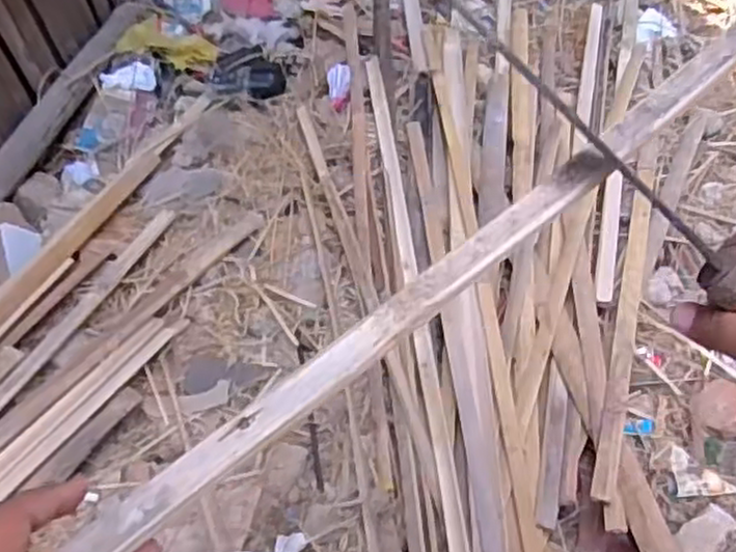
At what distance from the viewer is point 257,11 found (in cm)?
126.9

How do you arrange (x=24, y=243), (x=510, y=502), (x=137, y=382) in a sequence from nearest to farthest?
(x=510, y=502) → (x=137, y=382) → (x=24, y=243)

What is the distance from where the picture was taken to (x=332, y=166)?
1056 mm

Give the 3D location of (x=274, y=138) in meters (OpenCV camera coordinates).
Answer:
(-0.128, -0.198, 1.105)

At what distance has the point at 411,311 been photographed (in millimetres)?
358

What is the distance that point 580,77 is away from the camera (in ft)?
3.664

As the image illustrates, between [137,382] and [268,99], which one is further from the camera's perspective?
[268,99]

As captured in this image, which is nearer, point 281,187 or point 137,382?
point 137,382

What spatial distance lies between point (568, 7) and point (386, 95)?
15.31 inches

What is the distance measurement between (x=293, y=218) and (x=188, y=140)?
0.228 metres

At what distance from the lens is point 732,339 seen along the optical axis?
0.350 meters

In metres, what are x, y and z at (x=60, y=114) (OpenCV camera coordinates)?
(-0.426, -0.229, 1.134)

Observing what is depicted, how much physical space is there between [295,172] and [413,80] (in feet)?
0.762

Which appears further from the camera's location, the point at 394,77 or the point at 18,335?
the point at 394,77

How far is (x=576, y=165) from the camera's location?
38.1 cm

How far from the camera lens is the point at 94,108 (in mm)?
1162

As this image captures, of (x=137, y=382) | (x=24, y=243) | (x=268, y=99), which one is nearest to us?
(x=137, y=382)

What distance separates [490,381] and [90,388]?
17.10 inches

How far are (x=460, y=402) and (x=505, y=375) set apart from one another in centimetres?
6.1

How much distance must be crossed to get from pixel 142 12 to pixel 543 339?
852 millimetres

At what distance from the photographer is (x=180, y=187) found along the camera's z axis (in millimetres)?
1065

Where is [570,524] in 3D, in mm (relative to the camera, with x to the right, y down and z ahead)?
(216, 264, 766)

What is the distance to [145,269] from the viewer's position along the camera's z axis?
0.980 m
